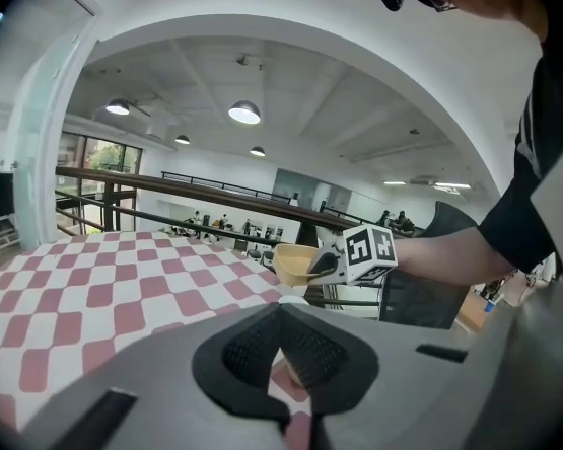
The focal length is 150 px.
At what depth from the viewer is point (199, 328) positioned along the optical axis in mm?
63

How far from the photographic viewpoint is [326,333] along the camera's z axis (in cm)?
6.4

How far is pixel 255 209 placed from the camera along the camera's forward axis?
2.575 feet

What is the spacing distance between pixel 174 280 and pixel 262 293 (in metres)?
0.25

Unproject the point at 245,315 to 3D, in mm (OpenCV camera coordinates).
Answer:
(-21, 55, 83)

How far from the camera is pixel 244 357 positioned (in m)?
0.06

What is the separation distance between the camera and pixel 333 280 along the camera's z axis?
0.30m

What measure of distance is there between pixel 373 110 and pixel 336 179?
10.487ft

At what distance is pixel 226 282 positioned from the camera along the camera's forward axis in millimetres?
420

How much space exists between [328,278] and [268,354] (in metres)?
0.25

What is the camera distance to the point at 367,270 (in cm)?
20.8

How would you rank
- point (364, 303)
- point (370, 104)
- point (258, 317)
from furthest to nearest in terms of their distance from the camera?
1. point (370, 104)
2. point (364, 303)
3. point (258, 317)

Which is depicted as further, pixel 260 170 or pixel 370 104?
pixel 260 170

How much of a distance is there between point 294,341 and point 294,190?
5.89 meters

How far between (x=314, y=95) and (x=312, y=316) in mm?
3840

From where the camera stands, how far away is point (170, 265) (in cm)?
40.5

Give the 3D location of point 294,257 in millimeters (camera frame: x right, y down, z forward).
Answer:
(40, 99, 450)

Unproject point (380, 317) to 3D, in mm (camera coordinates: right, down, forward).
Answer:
(348, 322, 427)

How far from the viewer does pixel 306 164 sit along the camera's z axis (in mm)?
5350

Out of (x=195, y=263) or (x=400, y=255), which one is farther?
(x=195, y=263)

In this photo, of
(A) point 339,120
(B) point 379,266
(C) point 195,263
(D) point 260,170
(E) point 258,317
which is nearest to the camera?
(E) point 258,317

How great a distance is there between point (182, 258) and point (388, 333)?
0.56 metres

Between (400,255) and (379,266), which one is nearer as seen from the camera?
(379,266)
